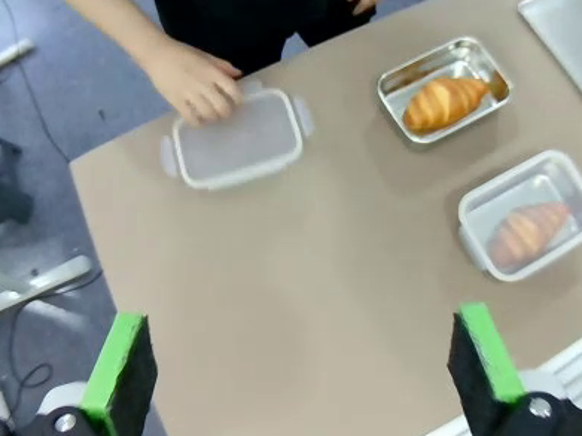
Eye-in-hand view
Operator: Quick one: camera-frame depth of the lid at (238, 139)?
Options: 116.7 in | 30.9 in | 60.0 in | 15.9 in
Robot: 30.9 in
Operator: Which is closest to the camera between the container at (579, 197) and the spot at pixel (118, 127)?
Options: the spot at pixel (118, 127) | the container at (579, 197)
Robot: the container at (579, 197)
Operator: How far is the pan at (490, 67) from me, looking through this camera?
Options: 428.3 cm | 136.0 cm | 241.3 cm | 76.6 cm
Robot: 76.6 cm
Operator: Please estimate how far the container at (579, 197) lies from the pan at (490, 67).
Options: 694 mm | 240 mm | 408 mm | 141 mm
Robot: 240 mm
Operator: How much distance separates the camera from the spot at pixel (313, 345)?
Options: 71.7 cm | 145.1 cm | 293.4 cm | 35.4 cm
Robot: 71.7 cm
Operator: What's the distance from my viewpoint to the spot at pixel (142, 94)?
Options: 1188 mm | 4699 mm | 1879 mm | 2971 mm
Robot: 1879 mm
